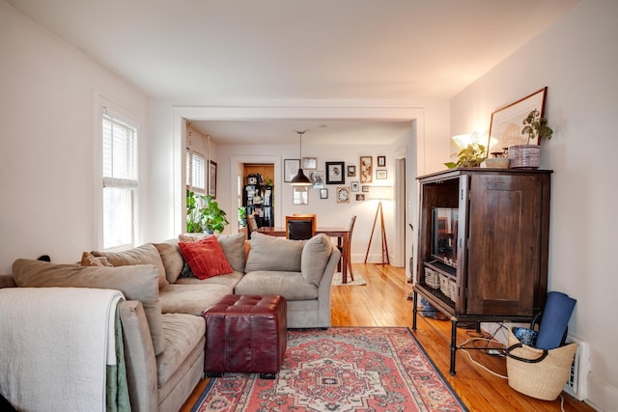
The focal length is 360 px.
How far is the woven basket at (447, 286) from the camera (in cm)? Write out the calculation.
Edges: (439, 274), (455, 302)
True size ≈ 25.1 cm
Apparent size = sqrt((455 - 439)^2 + (302 - 274)^2) = 32 px
Distance = focal length * true size / apparent size = 360 * 25.1 / 32 = 282.4 cm
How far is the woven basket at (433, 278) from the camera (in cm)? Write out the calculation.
Edges: (425, 267), (438, 288)
True size ≈ 22.0 cm
Apparent size = sqrt((438 - 425)^2 + (288 - 267)^2) = 25 px
Distance = focal length * true size / apparent size = 360 * 22.0 / 25 = 316.8 cm
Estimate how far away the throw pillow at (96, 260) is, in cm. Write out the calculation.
Edges: (79, 263), (111, 263)
True size ≈ 20.3 cm
Apparent size = 111 - 79 = 32 px
Distance = focal length * true size / apparent size = 360 * 20.3 / 32 = 228.4 cm
